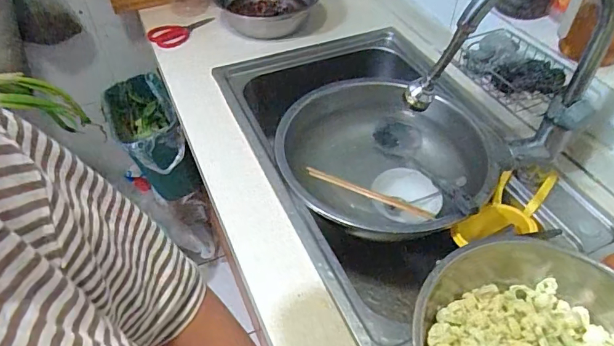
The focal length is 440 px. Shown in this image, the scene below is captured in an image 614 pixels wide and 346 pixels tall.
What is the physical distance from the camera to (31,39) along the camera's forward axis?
42.40 inches

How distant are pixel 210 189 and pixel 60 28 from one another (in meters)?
0.70

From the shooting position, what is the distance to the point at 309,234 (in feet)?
2.13

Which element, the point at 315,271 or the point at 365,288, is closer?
the point at 315,271

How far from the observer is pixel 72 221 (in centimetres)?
22.8

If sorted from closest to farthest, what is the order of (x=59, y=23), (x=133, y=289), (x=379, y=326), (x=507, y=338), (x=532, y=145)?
(x=133, y=289), (x=507, y=338), (x=379, y=326), (x=532, y=145), (x=59, y=23)

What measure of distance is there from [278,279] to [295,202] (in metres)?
0.14

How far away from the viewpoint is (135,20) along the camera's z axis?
1136mm

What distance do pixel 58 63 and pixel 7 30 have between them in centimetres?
17.6

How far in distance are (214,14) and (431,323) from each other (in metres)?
0.87

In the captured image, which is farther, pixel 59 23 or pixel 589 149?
pixel 59 23

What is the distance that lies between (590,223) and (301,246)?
44.1 cm

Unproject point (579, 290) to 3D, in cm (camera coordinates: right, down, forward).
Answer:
(35.8, 15.5, 58.0)

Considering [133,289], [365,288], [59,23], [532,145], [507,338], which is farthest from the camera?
[59,23]

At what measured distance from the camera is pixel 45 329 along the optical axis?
0.622 feet

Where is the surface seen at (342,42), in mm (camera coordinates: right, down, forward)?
(84, -308, 1044)

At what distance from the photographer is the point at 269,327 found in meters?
0.56

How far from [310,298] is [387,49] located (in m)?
0.68

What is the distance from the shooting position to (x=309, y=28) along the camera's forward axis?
1.05 metres

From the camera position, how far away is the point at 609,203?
2.319ft

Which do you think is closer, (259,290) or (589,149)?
(259,290)

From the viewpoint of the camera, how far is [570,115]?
0.61 meters

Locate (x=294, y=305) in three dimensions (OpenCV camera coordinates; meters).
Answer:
(-0.017, 0.174, 0.577)
